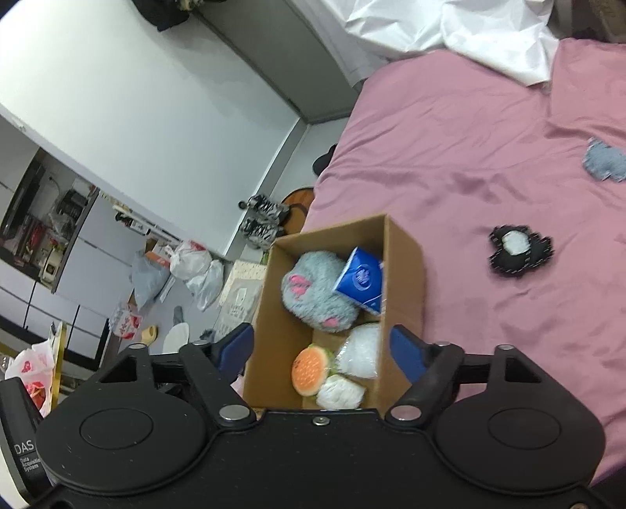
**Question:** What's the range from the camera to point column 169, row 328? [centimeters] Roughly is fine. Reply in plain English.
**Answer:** In this image, the depth of point column 169, row 328 is roughly 148 centimeters.

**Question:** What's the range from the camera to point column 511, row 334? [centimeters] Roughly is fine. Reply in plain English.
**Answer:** In this image, the depth of point column 511, row 334 is roughly 21 centimeters.

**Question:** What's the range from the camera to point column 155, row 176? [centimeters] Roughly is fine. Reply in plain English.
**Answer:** In this image, the depth of point column 155, row 176 is roughly 102 centimeters.

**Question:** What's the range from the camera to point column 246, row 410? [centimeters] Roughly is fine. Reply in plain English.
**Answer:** In this image, the depth of point column 246, row 410 is roughly 6 centimeters.

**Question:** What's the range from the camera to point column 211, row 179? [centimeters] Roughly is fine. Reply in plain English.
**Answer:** In this image, the depth of point column 211, row 179 is roughly 121 centimeters.

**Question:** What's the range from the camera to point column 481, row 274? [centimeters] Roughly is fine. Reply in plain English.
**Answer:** In this image, the depth of point column 481, row 274 is roughly 25 centimeters.

